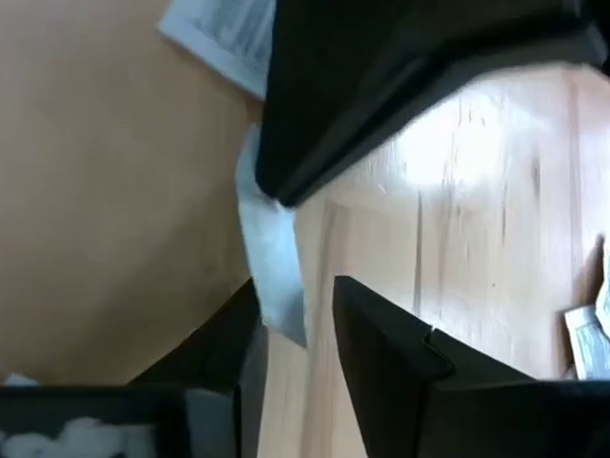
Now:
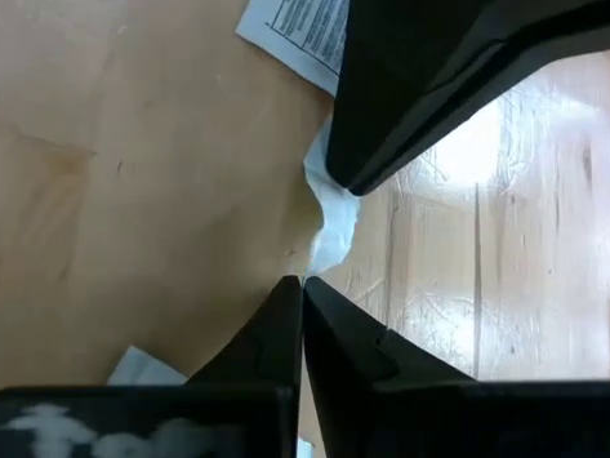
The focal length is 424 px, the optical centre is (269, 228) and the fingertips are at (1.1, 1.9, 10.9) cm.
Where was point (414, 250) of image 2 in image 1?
[350, 262]
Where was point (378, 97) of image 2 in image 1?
[300, 105]
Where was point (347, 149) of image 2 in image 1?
[276, 158]
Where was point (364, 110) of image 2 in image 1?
[287, 118]
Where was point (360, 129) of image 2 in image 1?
[284, 138]
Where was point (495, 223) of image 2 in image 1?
[439, 235]
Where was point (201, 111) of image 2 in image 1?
[112, 115]
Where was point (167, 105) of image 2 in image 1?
[70, 107]
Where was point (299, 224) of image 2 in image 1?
[221, 238]
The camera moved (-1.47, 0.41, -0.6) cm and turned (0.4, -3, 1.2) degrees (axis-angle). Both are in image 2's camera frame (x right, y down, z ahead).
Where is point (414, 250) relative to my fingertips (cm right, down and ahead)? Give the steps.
In image 1: (350, 262)
Lens distortion: small
Corrected for the turn = (350, 262) rotated by (-0.4, 3, -1.2) degrees = (374, 263)
Disparity in x = 374 − 414 = -40 px
Pixels from centre = 374 − 269 = 105 px
Depth = (focal length × move right − pixels from centre × move ahead) ÷ disparity = (424 × (-1.47) − 105 × (-0.6)) ÷ (-40) = (-623.28 − (-63)) ÷ (-40) = -560.28 ÷ (-40) = 14.0 cm
Right of the camera = (x − centre x) × depth ÷ focal length = (414 − 269) × 14.0 ÷ 424 = 4.8 cm
Down from the camera = (y − centre y) × depth ÷ focal length = (250 − 228) × 14.0 ÷ 424 = 0.7 cm
Offset = (right, down, depth) − fingertips = (4.8, 0.7, 14.0) − (1.1, 1.9, 10.9) = (3.7, -1.2, 3.1) cm
Between the fingers? no
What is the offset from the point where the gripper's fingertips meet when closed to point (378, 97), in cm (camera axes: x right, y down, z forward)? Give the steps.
In image 1: (300, 105)
Lens distortion: small
Corrected for the turn = (300, 105) rotated by (-0.4, 3, -1.2) degrees = (320, 107)
Disparity in x = 320 − 378 = -58 px
Pixels from centre = 320 − 269 = 51 px
Depth = (focal length × move right − pixels from centre × move ahead) ÷ disparity = (424 × (-1.47) − 51 × (-0.6)) ÷ (-58) = (-623.28 − (-30.6)) ÷ (-58) = -592.68 ÷ (-58) = 10.2 cm
Right of the camera = (x − centre x) × depth ÷ focal length = (378 − 269) × 10.2 ÷ 424 = 2.6 cm
Down from the camera = (y − centre y) × depth ÷ focal length = (97 − 228) × 10.2 ÷ 424 = -3.2 cm
Offset = (right, down, depth) − fingertips = (2.6, -3.2, 10.2) − (1.1, 1.9, 10.9) = (1.5, -5.1, -0.7) cm
Between the fingers? no
